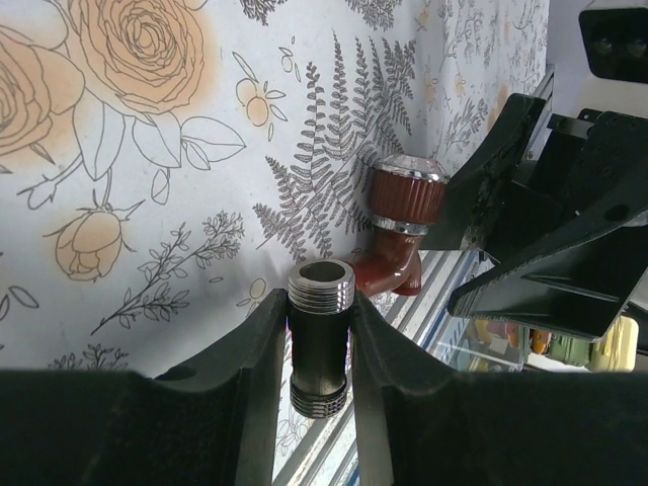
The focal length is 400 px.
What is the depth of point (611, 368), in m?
2.753
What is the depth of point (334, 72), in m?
0.173
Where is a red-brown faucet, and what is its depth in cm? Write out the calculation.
Position in the image: (408, 187)
Edge pixels: (385, 291), (414, 157)
Size in the image = sqrt((414 - 385)^2 + (291 - 157)^2) = 137 px
Physical size: about 6.7 cm
Depth = focal length * physical size / size in the image = 400 * 6.7 / 137 = 19.6 cm
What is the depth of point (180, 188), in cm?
12.1
